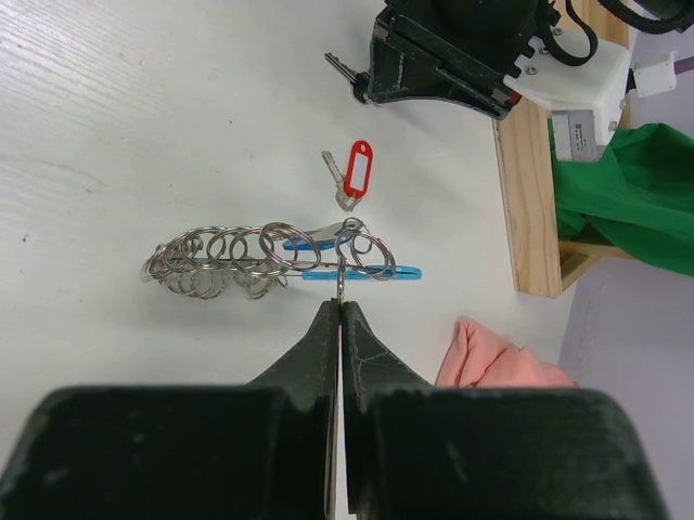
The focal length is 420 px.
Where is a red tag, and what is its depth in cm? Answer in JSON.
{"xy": [358, 176], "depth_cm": 34.8}
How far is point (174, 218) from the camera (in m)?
0.266
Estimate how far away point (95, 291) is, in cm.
24.3
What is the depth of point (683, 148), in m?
0.514
